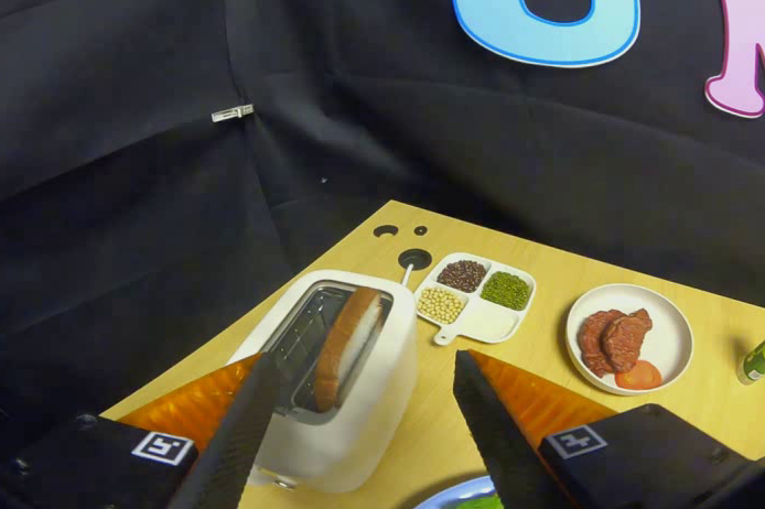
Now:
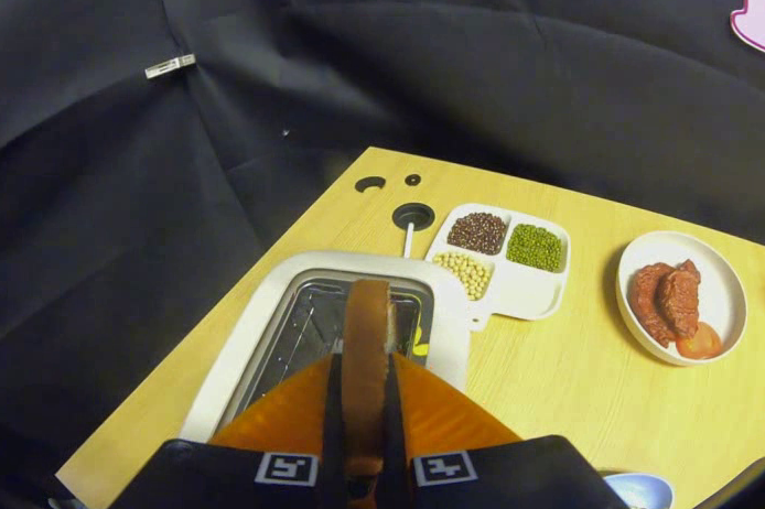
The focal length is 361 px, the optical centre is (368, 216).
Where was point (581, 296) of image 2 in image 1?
[535, 330]
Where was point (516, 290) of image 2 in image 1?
[481, 320]
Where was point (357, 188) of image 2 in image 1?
[375, 233]
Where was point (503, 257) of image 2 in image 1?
[477, 295]
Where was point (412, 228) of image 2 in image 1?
[411, 268]
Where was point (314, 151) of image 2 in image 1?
[345, 199]
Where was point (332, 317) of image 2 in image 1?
[332, 315]
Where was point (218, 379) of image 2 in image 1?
[253, 336]
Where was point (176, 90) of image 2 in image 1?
[235, 134]
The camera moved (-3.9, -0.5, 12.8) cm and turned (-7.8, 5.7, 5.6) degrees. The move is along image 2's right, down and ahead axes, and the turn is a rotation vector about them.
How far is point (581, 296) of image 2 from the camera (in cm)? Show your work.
Same point in image 1: (535, 330)
Lens distortion: too large to triangulate
Estimated depth ~ 33.4 cm
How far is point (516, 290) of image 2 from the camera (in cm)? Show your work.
Same point in image 1: (481, 320)
Lens distortion: too large to triangulate
Estimated depth ~ 33.8 cm
